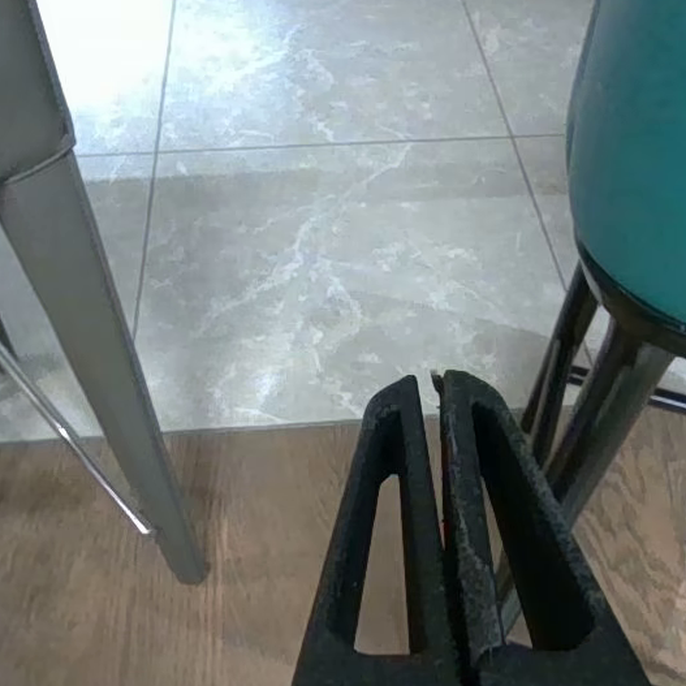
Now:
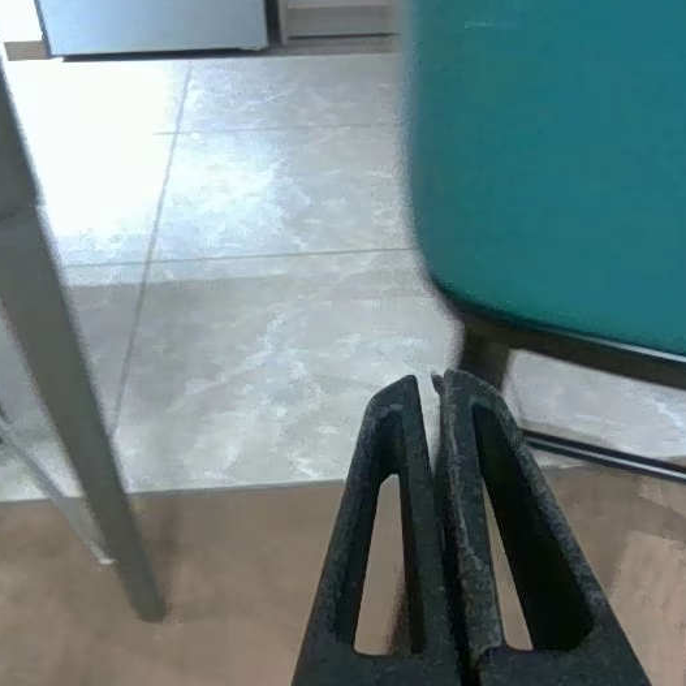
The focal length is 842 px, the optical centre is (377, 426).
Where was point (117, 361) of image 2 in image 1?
[130, 273]
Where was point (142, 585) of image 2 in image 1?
[178, 541]
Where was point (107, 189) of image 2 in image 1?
[102, 61]
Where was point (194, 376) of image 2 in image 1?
[218, 292]
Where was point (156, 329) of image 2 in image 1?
[171, 235]
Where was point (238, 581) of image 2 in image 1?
[283, 536]
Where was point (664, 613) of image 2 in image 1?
out of view
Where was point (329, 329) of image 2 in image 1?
[365, 237]
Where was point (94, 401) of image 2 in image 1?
[134, 369]
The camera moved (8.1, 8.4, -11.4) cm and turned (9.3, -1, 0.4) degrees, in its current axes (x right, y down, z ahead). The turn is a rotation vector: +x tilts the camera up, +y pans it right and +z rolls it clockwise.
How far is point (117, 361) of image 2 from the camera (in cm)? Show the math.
Match in image 1: (130, 273)
Lens distortion: small
Without the rotation = (130, 273) rotated by (-9.3, 1, -0.4) degrees = (149, 413)
Parallax in y = 413 - 361 = 52 px
Pixels from centre = 413 - 426 = -13 px
Depth = (focal length * move down - pixels from centre * move ahead) / parallax = (842 * 8.4 - (-13) * (-11.4)) / 52 = (7072.8 - 148.2) / 52 = 6924.6 / 52 = 133.2 cm
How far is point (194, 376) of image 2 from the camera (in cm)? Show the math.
Match in image 1: (218, 292)
Lens distortion: small
Without the rotation = (218, 292) rotated by (-9.3, 1, -0.4) degrees = (235, 431)
Parallax in y = 431 - 376 = 55 px
Pixels from centre = 431 - 426 = 5 px
Depth = (focal length * move down - pixels from centre * move ahead) / parallax = (842 * 8.4 - 5 * (-11.4)) / 55 = (7072.8 - (-57)) / 55 = 7129.8 / 55 = 129.6 cm
